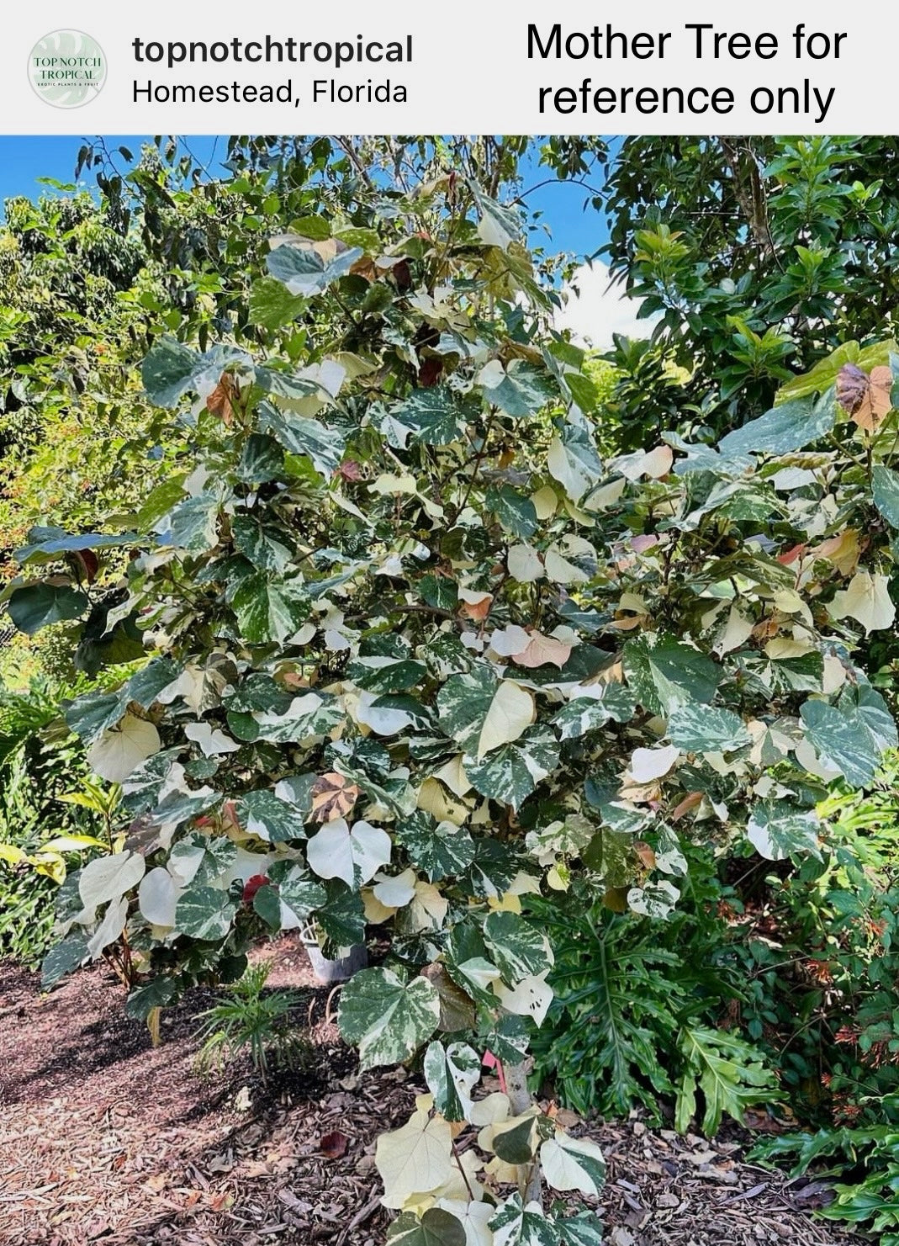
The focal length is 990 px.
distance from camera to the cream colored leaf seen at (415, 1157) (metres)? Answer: 1.44
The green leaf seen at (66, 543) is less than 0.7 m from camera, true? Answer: No.
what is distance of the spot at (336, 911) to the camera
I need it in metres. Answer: 1.30
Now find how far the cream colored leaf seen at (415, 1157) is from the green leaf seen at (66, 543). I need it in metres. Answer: 1.01
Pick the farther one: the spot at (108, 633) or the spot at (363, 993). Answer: spot at (108, 633)
